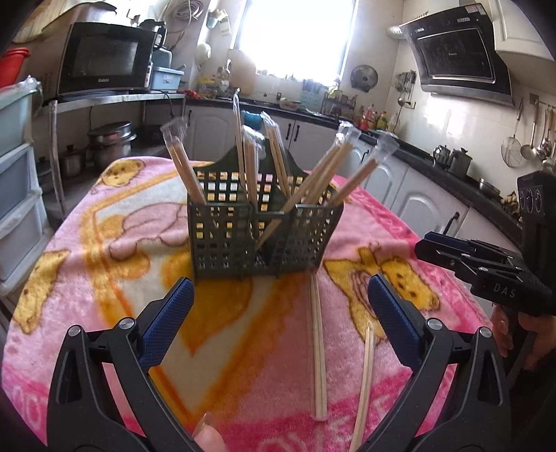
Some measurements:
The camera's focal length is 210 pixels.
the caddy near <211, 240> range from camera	8.6in
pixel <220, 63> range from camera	61.9in
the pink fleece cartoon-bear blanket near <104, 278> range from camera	7.8in
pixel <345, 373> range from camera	6.7in
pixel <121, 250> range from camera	9.3in
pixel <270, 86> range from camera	69.3in
